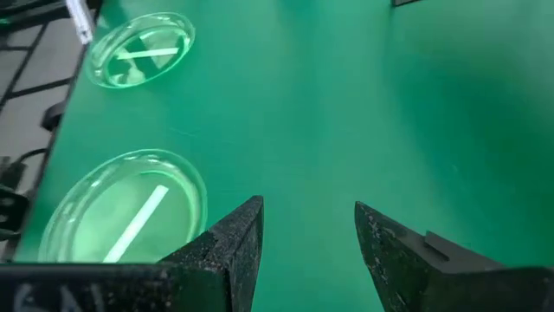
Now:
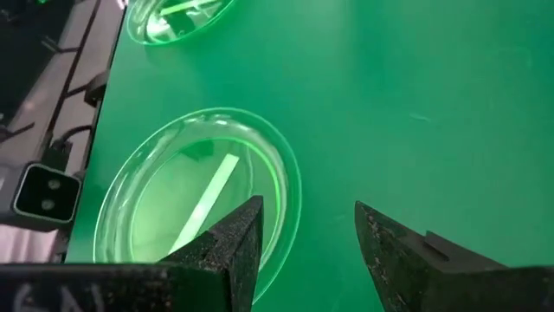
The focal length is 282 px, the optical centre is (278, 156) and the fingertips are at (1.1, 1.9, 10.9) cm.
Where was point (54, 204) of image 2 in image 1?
[7, 218]
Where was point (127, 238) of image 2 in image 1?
[71, 250]
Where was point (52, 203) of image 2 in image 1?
[5, 217]
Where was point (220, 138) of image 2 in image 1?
[152, 173]
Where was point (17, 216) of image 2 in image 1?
out of view
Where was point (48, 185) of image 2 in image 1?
[2, 201]
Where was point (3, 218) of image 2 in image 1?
out of view
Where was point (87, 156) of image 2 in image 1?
[39, 178]
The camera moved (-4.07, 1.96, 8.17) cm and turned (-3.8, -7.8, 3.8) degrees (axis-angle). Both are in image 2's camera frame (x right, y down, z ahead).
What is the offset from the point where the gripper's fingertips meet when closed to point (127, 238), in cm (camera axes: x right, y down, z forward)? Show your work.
Match in image 1: (71, 250)
Lens distortion: small
Without the rotation = (71, 250) rotated by (3.8, 7.8, -3.8) degrees = (134, 234)
Shift in x = 134 − 127 = 7 px, too small to triangulate
Estimated depth ≈ 20.0 cm
Right of the camera = (x − centre x) × depth ÷ focal length = (127 − 278) × 20.0 ÷ 282 = -10.7 cm
Down from the camera = (y − centre y) × depth ÷ focal length = (238 − 156) × 20.0 ÷ 282 = 5.8 cm
Offset = (right, down, depth) − fingertips = (-10.7, 5.8, 20.0) − (1.1, 1.9, 10.9) = (-11.8, 3.9, 9.1) cm
Would the fingertips close on that exact spot? no
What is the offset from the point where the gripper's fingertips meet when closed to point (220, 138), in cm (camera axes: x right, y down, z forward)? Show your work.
Match in image 1: (152, 173)
Lens distortion: small
Without the rotation = (152, 173) rotated by (3.8, 7.8, -3.8) degrees = (197, 161)
Shift in x = 197 − 220 = -23 px
Pixels from centre = 197 − 278 = -81 px
Depth = (focal length × move right − pixels from centre × move ahead) ÷ shift = (282 × (-4.07) − (-81) × 8.17) ÷ (-23) = (-1147.74 − (-661.77)) ÷ (-23) = -485.97 ÷ (-23) = 21.1 cm
Right of the camera = (x − centre x) × depth ÷ focal length = (220 − 278) × 21.1 ÷ 282 = -4.3 cm
Down from the camera = (y − centre y) × depth ÷ focal length = (138 − 156) × 21.1 ÷ 282 = -1.3 cm
Offset = (right, down, depth) − fingertips = (-4.3, -1.3, 21.1) − (1.1, 1.9, 10.9) = (-5.4, -3.2, 10.2) cm
Would the fingertips close on that exact spot? no
